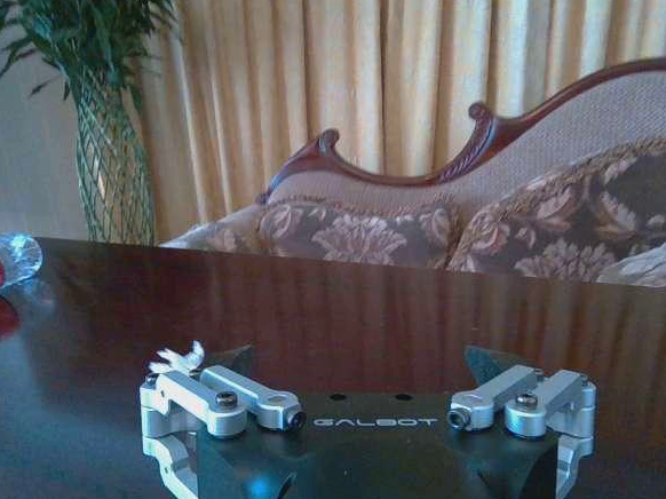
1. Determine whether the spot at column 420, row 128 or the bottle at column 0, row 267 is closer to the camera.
bottle at column 0, row 267
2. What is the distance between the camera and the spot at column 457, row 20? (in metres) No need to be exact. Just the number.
1.94
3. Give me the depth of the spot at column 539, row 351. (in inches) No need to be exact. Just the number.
14
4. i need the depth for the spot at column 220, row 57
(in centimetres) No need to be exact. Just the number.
236
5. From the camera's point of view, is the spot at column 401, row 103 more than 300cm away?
no
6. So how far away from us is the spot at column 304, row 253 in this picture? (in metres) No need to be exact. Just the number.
1.54
